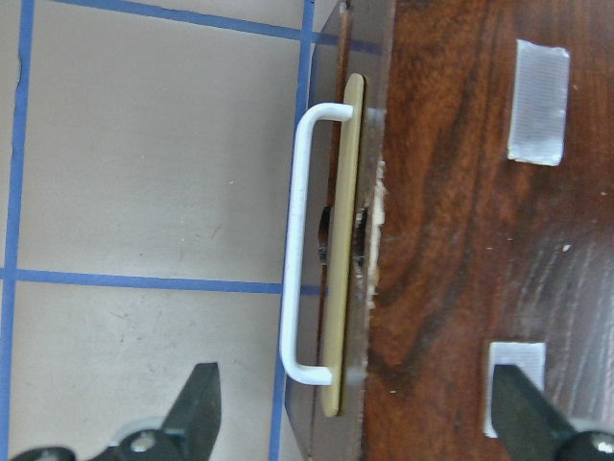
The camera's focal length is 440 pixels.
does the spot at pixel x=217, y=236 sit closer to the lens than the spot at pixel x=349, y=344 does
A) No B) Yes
A)

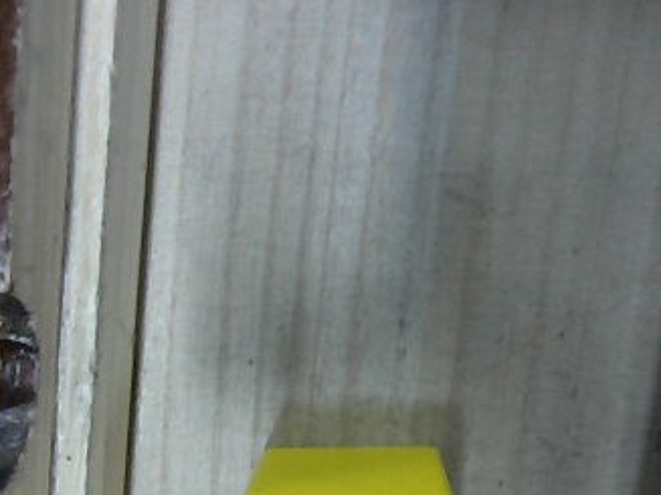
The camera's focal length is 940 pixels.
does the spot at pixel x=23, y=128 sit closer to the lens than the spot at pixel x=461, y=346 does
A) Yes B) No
A)

